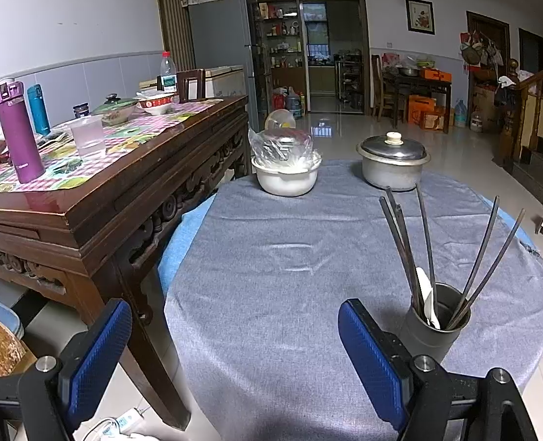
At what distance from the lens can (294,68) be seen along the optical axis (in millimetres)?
4368

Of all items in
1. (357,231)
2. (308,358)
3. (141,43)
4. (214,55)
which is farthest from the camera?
(214,55)

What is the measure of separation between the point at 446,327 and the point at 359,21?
5.065 m

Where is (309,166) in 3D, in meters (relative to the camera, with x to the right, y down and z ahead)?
(0.094, -0.129, 0.715)

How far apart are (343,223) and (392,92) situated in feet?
14.080

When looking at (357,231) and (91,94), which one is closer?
(357,231)

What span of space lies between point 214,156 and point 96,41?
4.662 ft

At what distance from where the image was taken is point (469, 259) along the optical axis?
1.683 ft

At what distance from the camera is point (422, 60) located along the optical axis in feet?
12.552

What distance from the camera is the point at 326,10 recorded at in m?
3.967

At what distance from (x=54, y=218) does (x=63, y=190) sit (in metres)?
0.081

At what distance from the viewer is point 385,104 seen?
4.244m

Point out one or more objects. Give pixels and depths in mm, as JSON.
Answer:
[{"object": "lidded metal pot", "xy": [392, 167], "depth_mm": 733}, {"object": "dark wooden sideboard", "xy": [77, 224], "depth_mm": 347}, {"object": "plastic bag", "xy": [282, 151], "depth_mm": 704}, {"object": "purple bottle", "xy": [17, 136], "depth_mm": 403}, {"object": "holder", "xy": [431, 329], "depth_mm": 277}]

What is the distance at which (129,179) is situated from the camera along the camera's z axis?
18.19 inches

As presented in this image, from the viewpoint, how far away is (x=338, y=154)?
9.482 ft

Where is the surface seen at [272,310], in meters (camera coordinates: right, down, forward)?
(0.004, 0.137, 0.443)

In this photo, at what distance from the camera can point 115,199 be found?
436 mm

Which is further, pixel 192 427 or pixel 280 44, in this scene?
pixel 280 44
